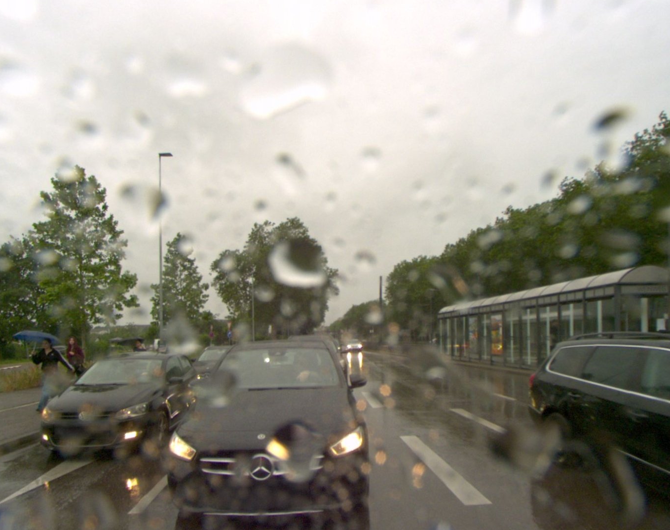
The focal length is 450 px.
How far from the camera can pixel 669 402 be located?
17.1 feet

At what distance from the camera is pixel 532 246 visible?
52.0m

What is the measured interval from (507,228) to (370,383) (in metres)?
52.2

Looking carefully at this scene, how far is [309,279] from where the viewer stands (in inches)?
2491

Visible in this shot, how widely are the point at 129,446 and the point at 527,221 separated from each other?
65.5m

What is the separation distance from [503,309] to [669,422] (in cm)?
1679

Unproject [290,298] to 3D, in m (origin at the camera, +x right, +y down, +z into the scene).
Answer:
(-5.87, 4.34, 57.82)

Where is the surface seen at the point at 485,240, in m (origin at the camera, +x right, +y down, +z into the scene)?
(19.31, -2.85, 61.05)

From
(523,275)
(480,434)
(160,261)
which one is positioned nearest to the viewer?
(480,434)

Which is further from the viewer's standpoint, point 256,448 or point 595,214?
point 595,214

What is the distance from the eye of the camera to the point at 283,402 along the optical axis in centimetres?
452

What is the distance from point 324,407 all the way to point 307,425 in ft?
1.70

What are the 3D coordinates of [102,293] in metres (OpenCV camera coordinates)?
(-9.39, 1.14, 17.62)

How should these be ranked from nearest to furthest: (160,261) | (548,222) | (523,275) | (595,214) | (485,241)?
(160,261) → (595,214) → (548,222) → (523,275) → (485,241)

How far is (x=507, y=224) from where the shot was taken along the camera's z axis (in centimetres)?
6206

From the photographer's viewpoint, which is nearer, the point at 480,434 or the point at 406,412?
the point at 480,434

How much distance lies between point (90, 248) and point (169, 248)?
12.3 m

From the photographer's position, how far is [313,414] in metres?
4.07

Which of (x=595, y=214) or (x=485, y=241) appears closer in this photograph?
(x=595, y=214)

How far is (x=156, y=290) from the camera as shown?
98.9 feet

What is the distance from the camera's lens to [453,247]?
220 ft

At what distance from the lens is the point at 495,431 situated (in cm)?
747

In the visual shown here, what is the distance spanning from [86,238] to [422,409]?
56.8 feet
